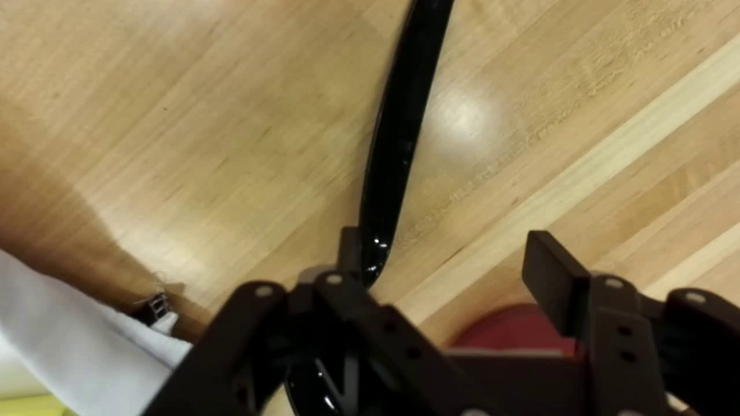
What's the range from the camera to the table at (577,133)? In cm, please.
21.7 cm from the camera.
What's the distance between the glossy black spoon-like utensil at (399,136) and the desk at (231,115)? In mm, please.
Around 72 mm.
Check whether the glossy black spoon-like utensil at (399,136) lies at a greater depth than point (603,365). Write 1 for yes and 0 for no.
1
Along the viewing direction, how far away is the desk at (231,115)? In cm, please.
It's about 17.7 cm away.
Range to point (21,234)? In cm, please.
That's 18.3 cm.
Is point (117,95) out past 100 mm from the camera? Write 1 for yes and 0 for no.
1
